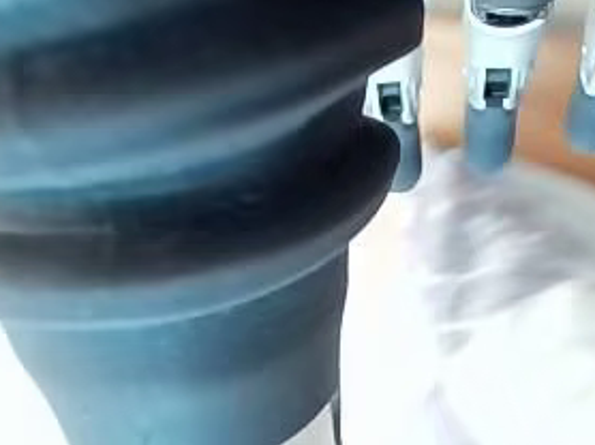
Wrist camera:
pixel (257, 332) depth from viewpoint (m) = 0.064
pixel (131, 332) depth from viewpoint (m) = 0.062
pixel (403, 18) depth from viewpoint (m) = 0.061
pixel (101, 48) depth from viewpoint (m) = 0.050
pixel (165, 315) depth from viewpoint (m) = 0.060
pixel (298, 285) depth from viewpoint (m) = 0.065
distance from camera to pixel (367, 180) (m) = 0.065
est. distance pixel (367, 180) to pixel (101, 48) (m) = 0.027
